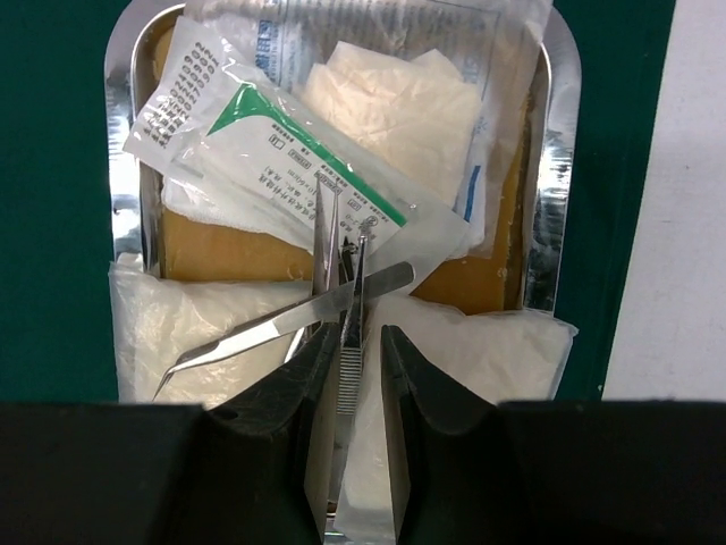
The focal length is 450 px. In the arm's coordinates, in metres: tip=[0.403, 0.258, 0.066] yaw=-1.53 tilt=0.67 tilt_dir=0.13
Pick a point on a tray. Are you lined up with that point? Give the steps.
Tray: pixel (144, 23)
Going straight down, the gripper lands at: (358, 300)
Offset right in the picture ≈ -0.087 m
Offset up in the picture ≈ 0.108 m
Picture right, in the arm's axes = (cos(yaw), sin(yaw)) = (cos(-1.53), sin(-1.53)) = (0.041, -0.999)
Picture up, in the arm's axes = (-sin(yaw), cos(yaw)) = (0.999, 0.041)
Move = offset right × picture right + offset up × picture up = -0.087 × (0.041, -0.999) + 0.108 × (0.999, 0.041) = (0.104, 0.091) m
Goal = tip + move = (0.403, 0.258) + (0.104, 0.091) = (0.507, 0.349) m
Distance to move = √(0.104² + 0.091²) = 0.138 m
Lined up (within 0.02 m)? 0.138 ≥ 0.02, so no
